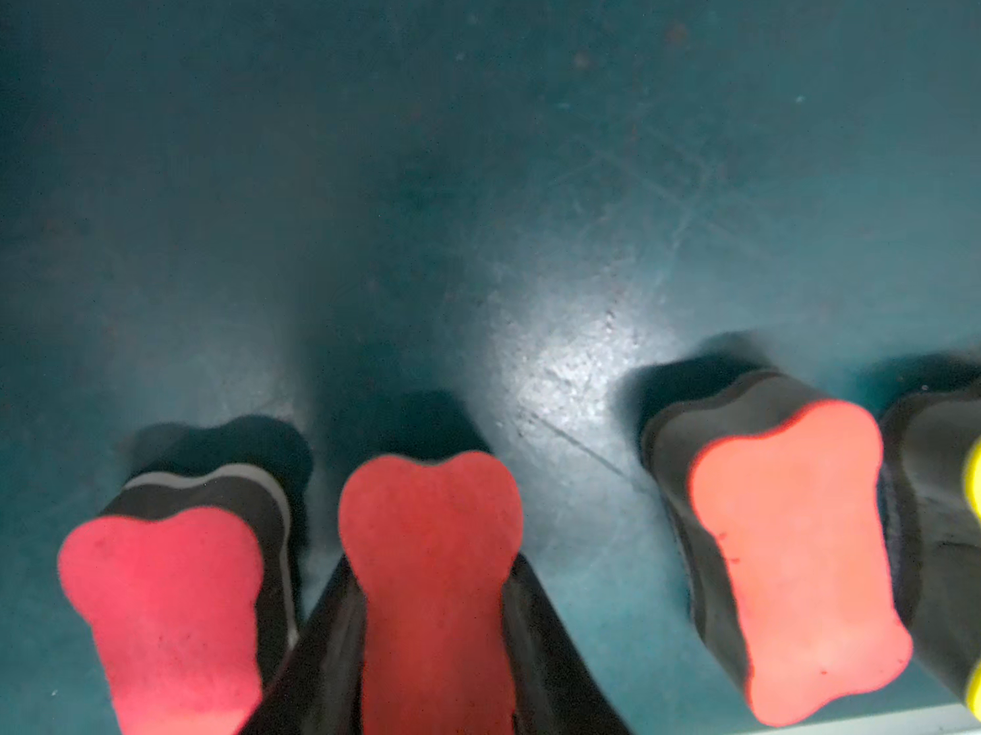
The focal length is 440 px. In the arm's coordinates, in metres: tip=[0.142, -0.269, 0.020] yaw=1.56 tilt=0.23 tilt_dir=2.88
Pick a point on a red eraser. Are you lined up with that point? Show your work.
Red eraser: pixel (430, 519)
Spot straight below the gripper: (436, 577)
Error right in the image ≈ -0.001 m
Error up in the image ≈ 0.021 m
Image right, in the arm's axes = (cos(yaw), sin(yaw)) = (cos(1.56), sin(1.56)) = (0.011, 1.000)
Image up, in the arm's axes = (-sin(yaw), cos(yaw)) = (-1.000, 0.011)
Move = error right × image right + error up × image up = -0.001 × (0.011, 1.000) + 0.021 × (-1.000, 0.011) = (-0.021, -0.001) m
New position = tip + move = (0.142, -0.269) + (-0.021, -0.001) = (0.121, -0.270) m
Distance to move = √((-0.021)² + (-0.001)²) = 0.021 m
Lined up (within 0.02 m)? 0.021 ≥ 0.02, so no
